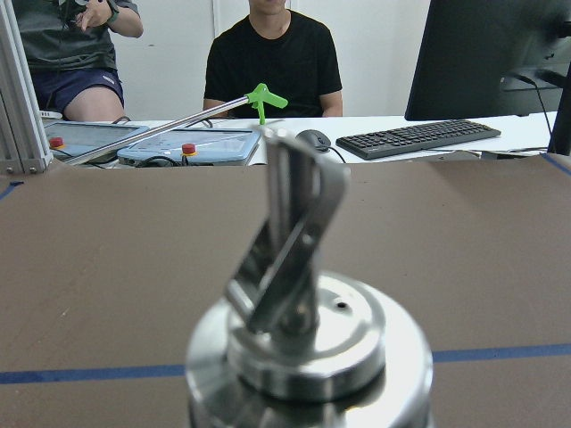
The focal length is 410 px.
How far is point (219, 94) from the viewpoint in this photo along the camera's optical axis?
1494 millimetres

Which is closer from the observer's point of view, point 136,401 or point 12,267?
point 136,401

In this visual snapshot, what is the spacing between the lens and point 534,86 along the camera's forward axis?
78.0 centimetres

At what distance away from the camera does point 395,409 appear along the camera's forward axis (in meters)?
0.158

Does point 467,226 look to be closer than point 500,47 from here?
Yes

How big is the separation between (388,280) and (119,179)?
0.413 meters

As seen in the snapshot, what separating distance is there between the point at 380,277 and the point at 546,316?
0.137 meters

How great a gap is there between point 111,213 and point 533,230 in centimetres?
49.4

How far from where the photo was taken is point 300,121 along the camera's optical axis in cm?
126.5

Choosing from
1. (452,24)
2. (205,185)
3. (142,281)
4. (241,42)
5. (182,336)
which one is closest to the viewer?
(182,336)

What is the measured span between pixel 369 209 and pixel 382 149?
0.503m

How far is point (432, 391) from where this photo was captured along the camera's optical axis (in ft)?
0.897

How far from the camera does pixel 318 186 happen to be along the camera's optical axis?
0.501 ft

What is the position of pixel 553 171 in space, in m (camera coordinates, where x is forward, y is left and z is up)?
(0.628, -0.407, 0.063)

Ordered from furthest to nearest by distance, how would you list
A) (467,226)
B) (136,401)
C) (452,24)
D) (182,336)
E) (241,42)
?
(241,42) > (452,24) > (467,226) > (182,336) > (136,401)

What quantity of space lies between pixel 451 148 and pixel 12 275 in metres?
0.960

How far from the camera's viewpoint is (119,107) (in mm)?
1420

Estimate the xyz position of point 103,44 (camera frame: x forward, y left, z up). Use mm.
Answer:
(1558, 691, 638)

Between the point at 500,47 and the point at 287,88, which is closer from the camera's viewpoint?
the point at 500,47

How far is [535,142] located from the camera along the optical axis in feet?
3.488

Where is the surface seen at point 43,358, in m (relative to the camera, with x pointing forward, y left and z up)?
(0.297, 0.176, -0.106)

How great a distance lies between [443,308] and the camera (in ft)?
1.144

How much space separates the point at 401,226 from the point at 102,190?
395 mm
